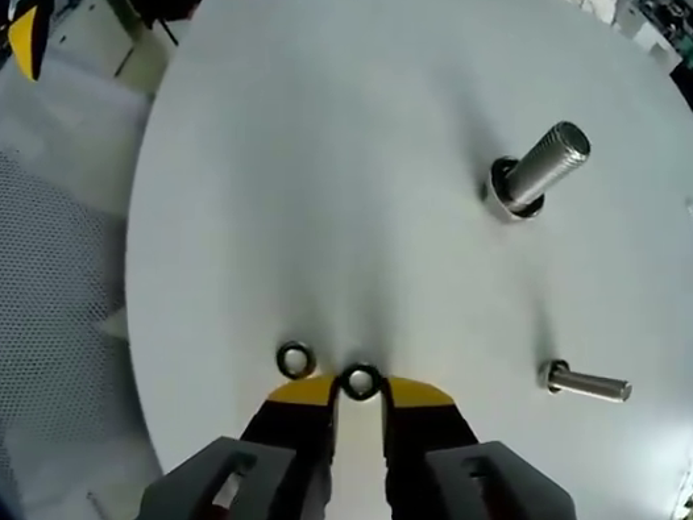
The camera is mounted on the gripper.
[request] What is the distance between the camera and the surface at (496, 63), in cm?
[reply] 15.6 cm.
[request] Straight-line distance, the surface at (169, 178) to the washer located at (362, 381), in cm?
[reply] 15.9 cm.
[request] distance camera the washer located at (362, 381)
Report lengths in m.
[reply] 0.117 m.
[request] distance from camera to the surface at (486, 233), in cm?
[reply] 12.9 cm.
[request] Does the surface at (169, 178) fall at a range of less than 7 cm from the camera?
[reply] No.
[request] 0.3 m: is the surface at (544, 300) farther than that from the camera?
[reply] No.
